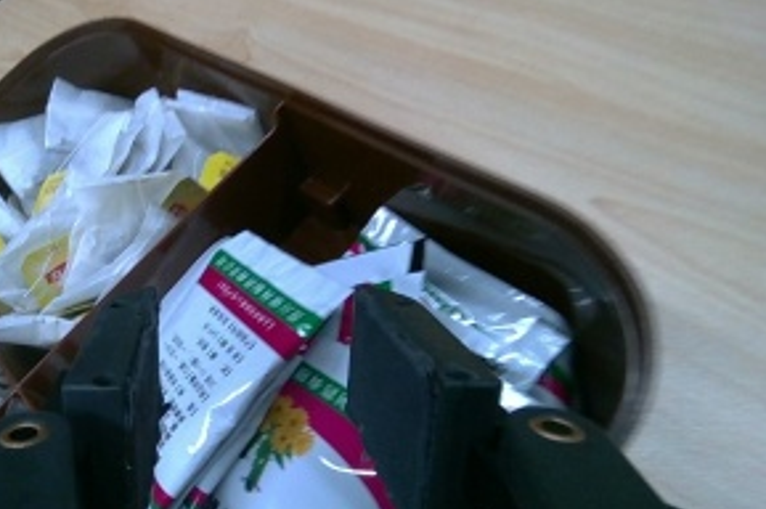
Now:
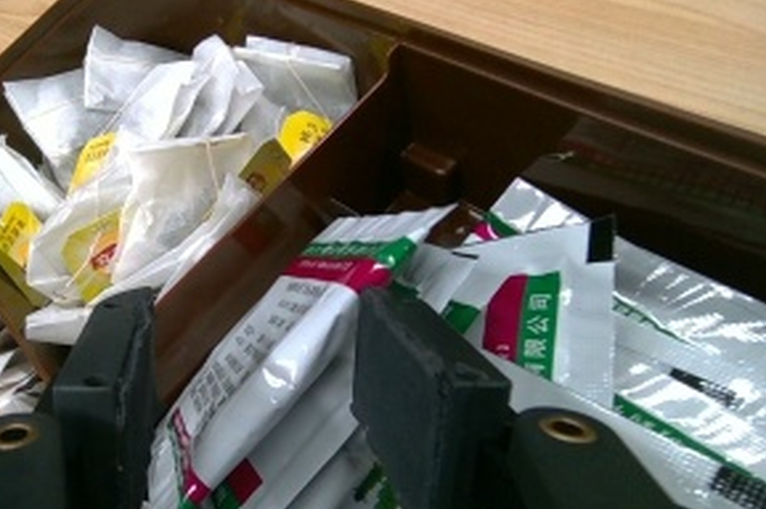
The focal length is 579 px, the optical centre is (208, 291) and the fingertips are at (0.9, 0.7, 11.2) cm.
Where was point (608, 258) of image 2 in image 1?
[420, 269]
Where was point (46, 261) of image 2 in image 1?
[8, 276]
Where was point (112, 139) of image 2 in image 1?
[64, 176]
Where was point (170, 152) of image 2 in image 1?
[109, 187]
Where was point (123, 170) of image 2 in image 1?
[71, 202]
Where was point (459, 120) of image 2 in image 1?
[336, 161]
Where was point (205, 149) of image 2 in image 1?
[136, 185]
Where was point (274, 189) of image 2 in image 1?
[193, 216]
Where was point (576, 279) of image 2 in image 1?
[401, 284]
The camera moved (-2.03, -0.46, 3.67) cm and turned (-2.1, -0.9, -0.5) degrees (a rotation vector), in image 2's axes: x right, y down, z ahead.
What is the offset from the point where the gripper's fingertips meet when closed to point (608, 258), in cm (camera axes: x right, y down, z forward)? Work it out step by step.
In image 1: (420, 269)
Lens distortion: small
Without the rotation = (420, 269) rotated by (2.1, 0.9, 0.5) degrees = (431, 249)
Shift in x = 431 - 608 = -177 px
Pixels from centre = 431 - 208 = 223 px
Depth = (focal length · move right - pixels from centre · move ahead) / shift = (579 · (-2.03) - 223 · 3.67) / (-177) = (-1175.37 - 818.41) / (-177) = -1993.78 / (-177) = 11.3 cm
Right of the camera = (x - centre x) · depth / focal length = (608 - 208) · 11.3 / 579 = 7.8 cm
Down from the camera = (y - centre y) · depth / focal length = (258 - 291) · 11.3 / 579 = -0.6 cm
Offset = (right, down, depth) - fingertips = (7.8, -0.6, 11.3) - (0.9, 0.7, 11.2) = (6.9, -1.3, 0.1) cm
Between the fingers? no
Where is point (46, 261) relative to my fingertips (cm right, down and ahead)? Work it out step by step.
In image 1: (8, 276)
Lens distortion: small
Without the rotation = (8, 276) rotated by (2.1, 0.9, 0.5) degrees = (18, 253)
Shift in x = 18 - 46 = -28 px
Pixels from centre = 18 - 208 = -190 px
Depth = (focal length · move right - pixels from centre · move ahead) / shift = (579 · (-2.03) - (-190) · 3.67) / (-28) = (-1175.37 - (-697.3)) / (-28) = -478.07 / (-28) = 17.1 cm
Right of the camera = (x - centre x) · depth / focal length = (46 - 208) · 17.1 / 579 = -4.8 cm
Down from the camera = (y - centre y) · depth / focal length = (261 - 291) · 17.1 / 579 = -0.9 cm
Offset = (right, down, depth) - fingertips = (-4.8, -0.9, 17.1) - (0.9, 0.7, 11.2) = (-5.7, -1.6, 5.9) cm
Between the fingers? no
